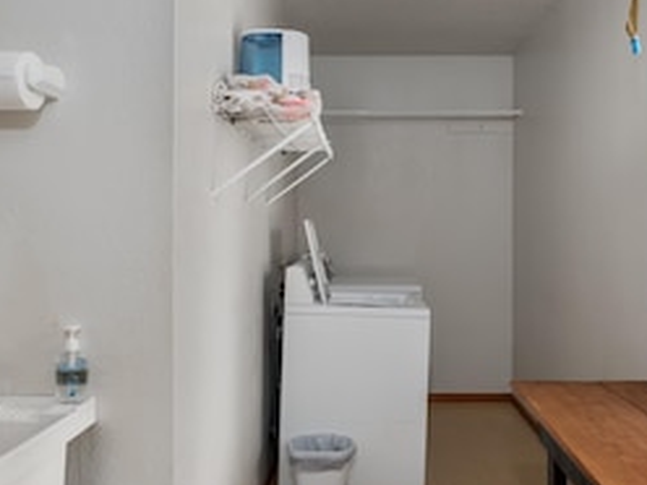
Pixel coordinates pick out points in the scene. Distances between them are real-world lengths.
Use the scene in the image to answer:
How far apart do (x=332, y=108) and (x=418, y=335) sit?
7.79 feet

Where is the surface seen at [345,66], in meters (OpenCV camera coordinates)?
(0.17, -1.24, 5.20)

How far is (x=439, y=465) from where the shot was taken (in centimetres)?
385

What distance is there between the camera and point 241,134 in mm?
2830

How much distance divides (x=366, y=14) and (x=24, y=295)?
2.98m

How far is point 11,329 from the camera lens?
1.80 meters

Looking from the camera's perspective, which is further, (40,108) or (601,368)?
(601,368)

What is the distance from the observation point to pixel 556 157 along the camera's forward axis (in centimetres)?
403

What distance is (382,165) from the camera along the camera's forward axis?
17.0 feet

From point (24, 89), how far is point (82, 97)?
0.17m

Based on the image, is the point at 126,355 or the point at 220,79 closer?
the point at 126,355

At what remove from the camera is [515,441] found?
4.22m

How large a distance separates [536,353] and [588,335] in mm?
1031

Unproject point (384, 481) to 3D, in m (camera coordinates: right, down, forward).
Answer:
(0.28, 1.07, 3.29)

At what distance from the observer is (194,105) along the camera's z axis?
205 cm

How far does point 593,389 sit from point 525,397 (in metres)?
0.26

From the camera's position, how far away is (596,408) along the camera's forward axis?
6.96 feet

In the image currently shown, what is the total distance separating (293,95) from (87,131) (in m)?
0.89

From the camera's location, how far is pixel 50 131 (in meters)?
1.79

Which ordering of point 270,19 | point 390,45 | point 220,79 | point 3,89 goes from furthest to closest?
point 390,45
point 270,19
point 220,79
point 3,89

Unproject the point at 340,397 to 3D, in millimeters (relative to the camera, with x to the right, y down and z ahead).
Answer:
(82, 700, 3322)

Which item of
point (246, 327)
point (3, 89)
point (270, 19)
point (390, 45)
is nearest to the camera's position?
point (3, 89)

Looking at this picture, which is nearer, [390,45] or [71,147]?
[71,147]
